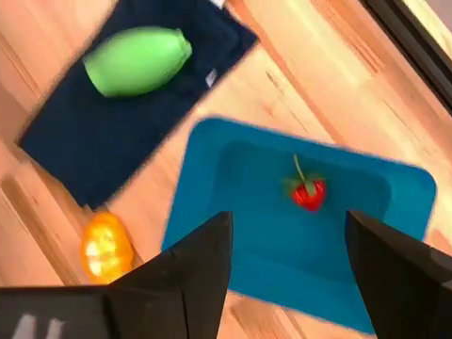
Distance from the fingertips to the small red strawberry located at (308,192): 6.0 inches.
